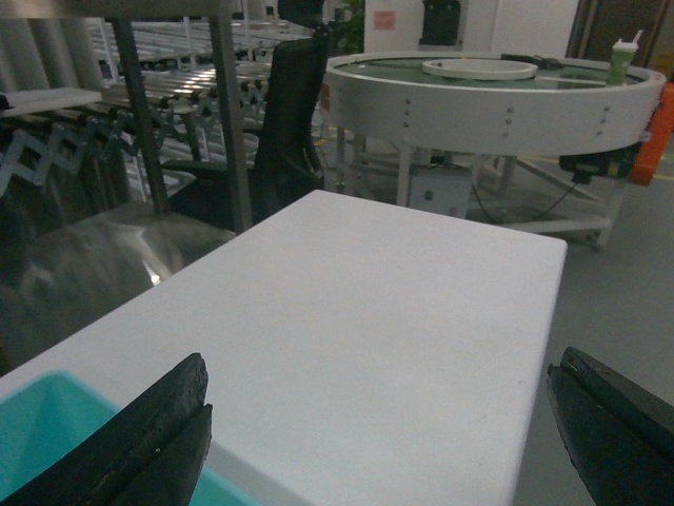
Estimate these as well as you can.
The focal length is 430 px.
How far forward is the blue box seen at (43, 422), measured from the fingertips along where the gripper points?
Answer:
13.3 cm
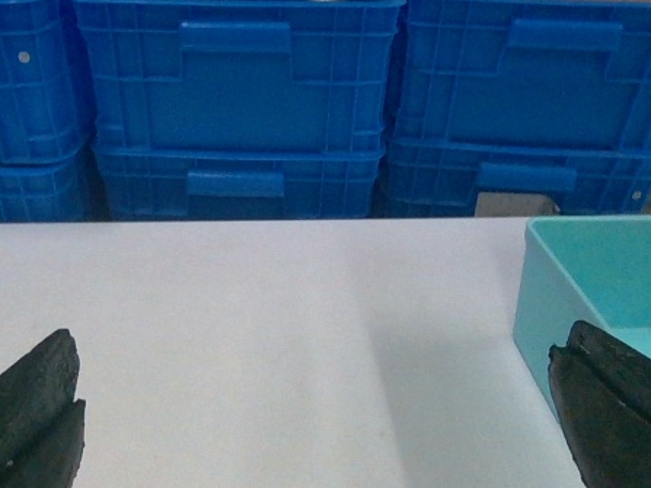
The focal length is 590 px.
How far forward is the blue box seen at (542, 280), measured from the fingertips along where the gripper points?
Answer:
23.7 cm
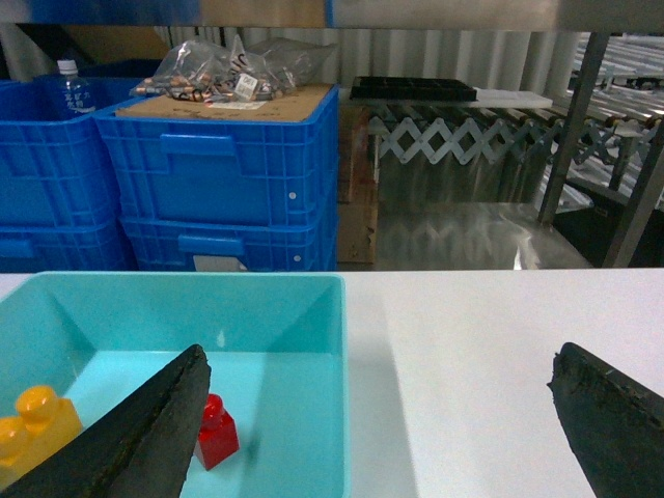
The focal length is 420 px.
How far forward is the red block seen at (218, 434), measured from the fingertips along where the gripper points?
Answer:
14.2 cm
